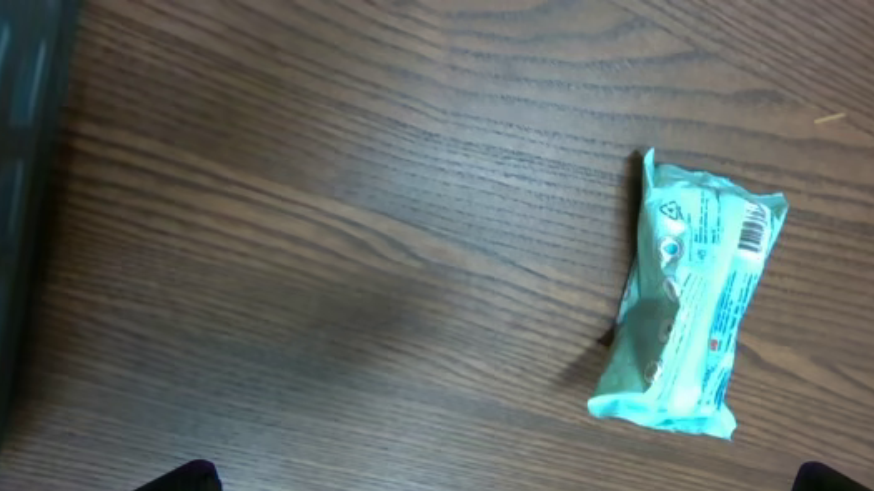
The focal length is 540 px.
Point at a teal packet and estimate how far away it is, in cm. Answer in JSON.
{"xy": [690, 300], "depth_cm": 23.9}
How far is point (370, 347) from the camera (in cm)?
24.6
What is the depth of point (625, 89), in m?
0.247
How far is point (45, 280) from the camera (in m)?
0.211
